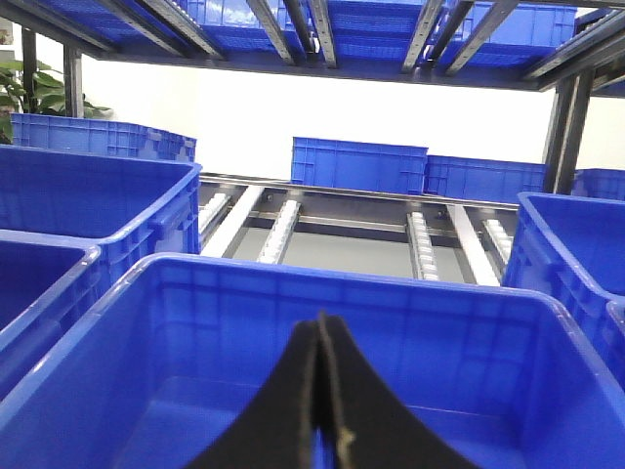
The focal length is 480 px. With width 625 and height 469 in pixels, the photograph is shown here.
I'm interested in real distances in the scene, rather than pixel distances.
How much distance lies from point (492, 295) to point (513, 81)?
1614 mm

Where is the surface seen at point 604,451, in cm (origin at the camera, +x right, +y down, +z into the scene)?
(21.0, 16.6, 35.1)

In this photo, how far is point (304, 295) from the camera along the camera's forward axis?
498mm

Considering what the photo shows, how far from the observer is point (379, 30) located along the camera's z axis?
151.9 cm

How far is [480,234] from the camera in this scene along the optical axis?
109.7 cm

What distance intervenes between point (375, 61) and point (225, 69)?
1.959 ft

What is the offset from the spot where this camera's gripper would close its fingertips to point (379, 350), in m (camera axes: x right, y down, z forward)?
(0.067, 0.103, 0.397)

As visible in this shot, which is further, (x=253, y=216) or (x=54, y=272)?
(x=253, y=216)

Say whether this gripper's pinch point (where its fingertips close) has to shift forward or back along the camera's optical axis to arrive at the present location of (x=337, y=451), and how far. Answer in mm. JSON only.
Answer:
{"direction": "back", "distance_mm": 48}

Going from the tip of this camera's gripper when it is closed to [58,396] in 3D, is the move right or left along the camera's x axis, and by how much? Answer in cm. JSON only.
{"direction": "left", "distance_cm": 19.1}

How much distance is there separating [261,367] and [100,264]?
0.207 m

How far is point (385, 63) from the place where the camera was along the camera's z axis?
73.77 inches

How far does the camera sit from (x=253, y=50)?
1.880 m

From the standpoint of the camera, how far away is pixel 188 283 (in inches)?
20.11

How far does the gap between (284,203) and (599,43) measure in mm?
1023

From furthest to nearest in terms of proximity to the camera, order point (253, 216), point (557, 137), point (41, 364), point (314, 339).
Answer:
point (557, 137) > point (253, 216) > point (41, 364) > point (314, 339)

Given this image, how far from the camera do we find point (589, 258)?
0.780 meters

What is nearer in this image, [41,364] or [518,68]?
[41,364]

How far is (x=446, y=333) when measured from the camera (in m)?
0.497

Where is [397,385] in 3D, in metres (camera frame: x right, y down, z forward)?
(0.090, 0.177, 0.530)

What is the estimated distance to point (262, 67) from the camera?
191.1cm

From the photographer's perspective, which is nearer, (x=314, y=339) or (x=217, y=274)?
(x=314, y=339)

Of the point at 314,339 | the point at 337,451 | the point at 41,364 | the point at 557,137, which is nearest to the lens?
the point at 337,451

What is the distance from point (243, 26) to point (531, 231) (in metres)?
1.296

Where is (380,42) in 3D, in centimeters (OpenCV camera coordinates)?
(21.9, -61.8, 163.4)

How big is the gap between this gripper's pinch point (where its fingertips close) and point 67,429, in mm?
342

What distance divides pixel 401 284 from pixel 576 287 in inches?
8.22
